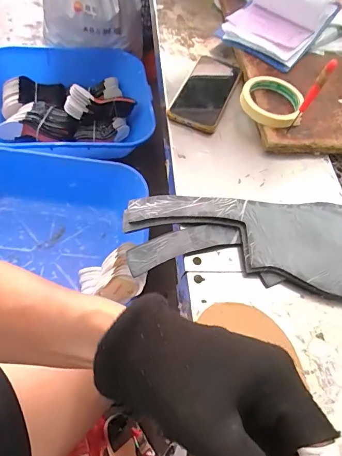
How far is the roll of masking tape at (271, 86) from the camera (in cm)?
54.5
